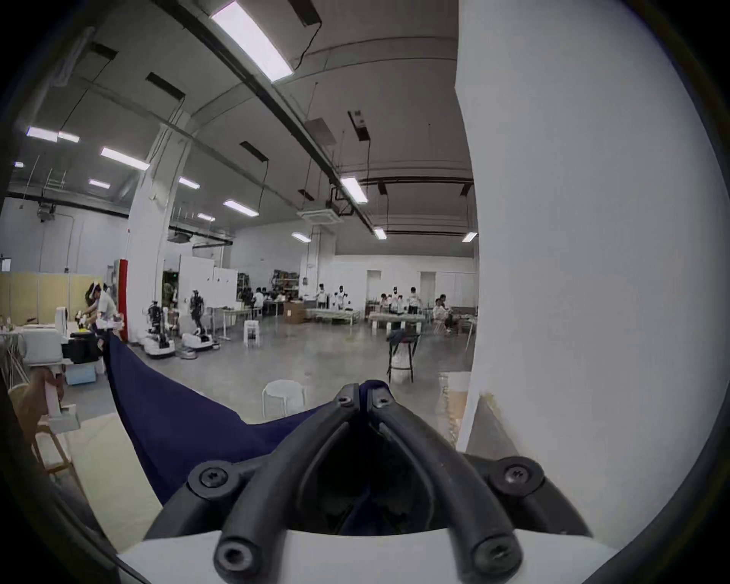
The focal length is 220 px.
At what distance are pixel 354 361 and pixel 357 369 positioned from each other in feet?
1.272

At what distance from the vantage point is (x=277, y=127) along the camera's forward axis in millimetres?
4208

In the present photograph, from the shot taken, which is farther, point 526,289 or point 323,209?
point 323,209

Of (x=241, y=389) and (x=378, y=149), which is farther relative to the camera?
(x=378, y=149)

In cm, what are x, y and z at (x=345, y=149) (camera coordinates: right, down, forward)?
(-55.2, -408.4, 532.7)

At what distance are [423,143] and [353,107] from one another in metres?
2.167

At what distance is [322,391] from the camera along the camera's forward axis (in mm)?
2630

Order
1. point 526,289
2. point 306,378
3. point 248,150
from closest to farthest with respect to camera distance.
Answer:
1. point 526,289
2. point 306,378
3. point 248,150

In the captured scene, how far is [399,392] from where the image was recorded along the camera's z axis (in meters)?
2.681

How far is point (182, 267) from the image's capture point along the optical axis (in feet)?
13.069

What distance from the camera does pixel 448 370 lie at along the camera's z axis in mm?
3447

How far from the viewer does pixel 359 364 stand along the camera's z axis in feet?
12.448

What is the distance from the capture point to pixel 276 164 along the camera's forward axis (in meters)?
5.828

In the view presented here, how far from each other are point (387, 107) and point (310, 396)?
577.3cm

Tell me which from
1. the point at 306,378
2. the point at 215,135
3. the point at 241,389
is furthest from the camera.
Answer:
the point at 215,135

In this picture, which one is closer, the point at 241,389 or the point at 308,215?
the point at 241,389

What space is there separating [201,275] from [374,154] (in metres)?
5.847

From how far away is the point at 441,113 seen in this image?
3.666 m

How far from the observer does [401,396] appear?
8.352ft

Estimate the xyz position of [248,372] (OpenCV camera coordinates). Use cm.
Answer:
(-180.7, 123.1, 290.1)

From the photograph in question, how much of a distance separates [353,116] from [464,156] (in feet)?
10.907

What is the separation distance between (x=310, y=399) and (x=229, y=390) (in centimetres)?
106.8

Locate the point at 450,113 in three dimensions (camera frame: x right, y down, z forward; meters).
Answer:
(1.961, -4.128, 3.591)
